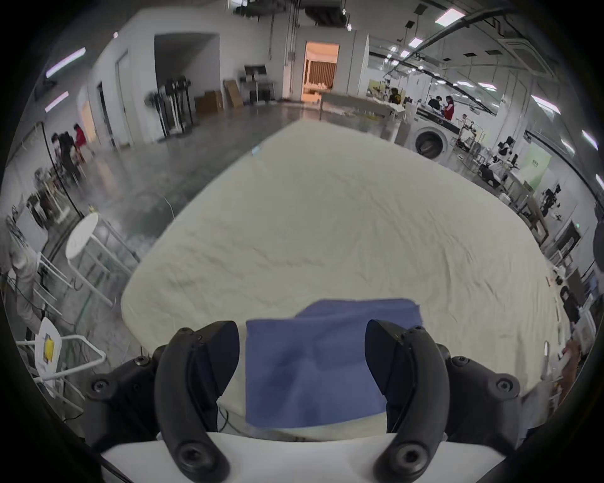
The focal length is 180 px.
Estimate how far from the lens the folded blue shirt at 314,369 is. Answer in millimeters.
200 mm
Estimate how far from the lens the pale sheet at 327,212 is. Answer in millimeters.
413 mm
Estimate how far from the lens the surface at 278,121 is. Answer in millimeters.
2916 mm
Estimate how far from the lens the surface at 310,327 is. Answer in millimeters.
239 mm
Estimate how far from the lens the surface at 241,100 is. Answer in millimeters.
3896 mm
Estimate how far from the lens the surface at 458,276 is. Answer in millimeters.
333 mm
